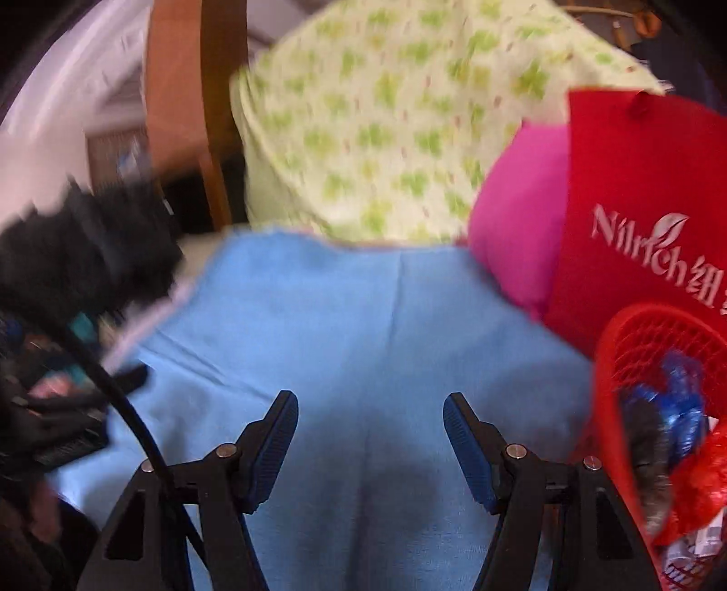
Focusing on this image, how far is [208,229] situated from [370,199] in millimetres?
662

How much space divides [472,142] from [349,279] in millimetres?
607

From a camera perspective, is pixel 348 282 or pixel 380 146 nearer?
pixel 348 282

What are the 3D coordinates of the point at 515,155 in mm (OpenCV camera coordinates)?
(288, -322, 420)

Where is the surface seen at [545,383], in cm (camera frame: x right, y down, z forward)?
(20.1, 7.2, 26.7)

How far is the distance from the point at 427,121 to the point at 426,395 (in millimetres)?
907

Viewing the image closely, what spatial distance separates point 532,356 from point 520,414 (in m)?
0.099

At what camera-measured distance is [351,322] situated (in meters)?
0.415

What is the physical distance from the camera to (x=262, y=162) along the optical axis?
92.7 centimetres

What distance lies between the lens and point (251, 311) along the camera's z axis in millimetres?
488

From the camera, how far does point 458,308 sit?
412mm

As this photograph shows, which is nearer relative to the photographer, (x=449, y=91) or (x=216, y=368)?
(x=216, y=368)

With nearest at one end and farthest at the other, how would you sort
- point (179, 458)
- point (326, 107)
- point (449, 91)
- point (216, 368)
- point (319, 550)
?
point (319, 550), point (179, 458), point (216, 368), point (449, 91), point (326, 107)

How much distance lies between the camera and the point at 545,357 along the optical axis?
0.301 metres

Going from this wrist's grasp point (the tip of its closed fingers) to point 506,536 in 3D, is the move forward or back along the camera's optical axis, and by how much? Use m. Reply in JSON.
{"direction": "back", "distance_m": 0.087}

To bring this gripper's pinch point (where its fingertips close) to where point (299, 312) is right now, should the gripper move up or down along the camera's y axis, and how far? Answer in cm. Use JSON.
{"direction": "up", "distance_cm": 5.0}

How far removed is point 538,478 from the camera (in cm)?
5.7

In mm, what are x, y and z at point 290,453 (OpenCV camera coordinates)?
(-74, 125, 234)

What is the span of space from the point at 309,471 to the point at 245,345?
24.8 cm

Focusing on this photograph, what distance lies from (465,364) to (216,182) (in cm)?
103.9

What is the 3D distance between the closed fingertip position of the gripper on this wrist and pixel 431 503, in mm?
129

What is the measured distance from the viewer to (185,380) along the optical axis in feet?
1.108

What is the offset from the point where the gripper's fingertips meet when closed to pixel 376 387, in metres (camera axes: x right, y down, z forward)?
(0.007, 0.035, 0.167)

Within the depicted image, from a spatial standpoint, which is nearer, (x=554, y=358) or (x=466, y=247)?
(x=554, y=358)

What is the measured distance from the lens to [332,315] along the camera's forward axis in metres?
0.438

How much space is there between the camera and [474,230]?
544mm

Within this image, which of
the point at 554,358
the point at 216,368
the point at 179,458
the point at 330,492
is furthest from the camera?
the point at 216,368
